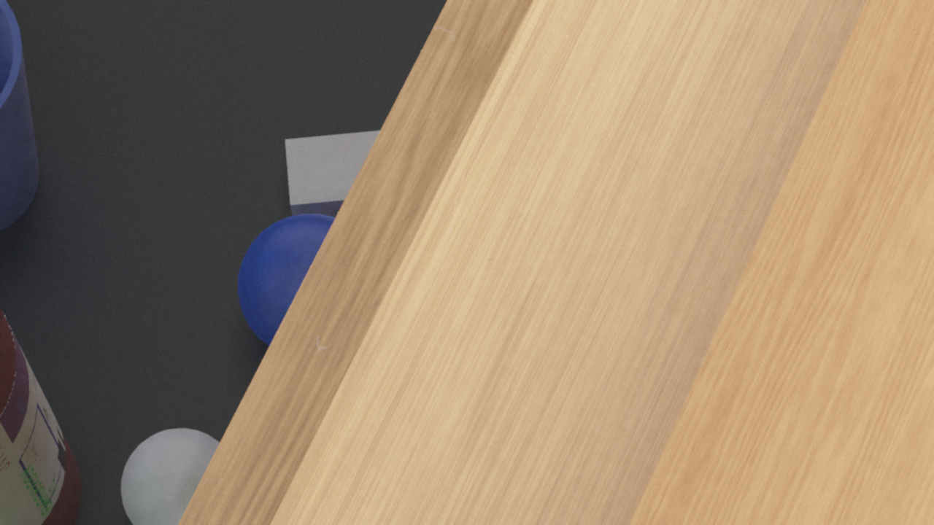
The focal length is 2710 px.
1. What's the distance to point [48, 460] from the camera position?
About 0.987 meters.
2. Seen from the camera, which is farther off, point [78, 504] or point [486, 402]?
Point [78, 504].
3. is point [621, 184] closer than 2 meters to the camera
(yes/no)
Yes.
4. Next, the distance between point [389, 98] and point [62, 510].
About 0.221 meters.
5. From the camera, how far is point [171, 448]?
About 1.018 meters.
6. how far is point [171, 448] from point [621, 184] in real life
About 0.195 meters.
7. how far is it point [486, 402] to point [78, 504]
About 0.225 meters.
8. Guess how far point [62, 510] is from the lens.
About 1.027 meters.
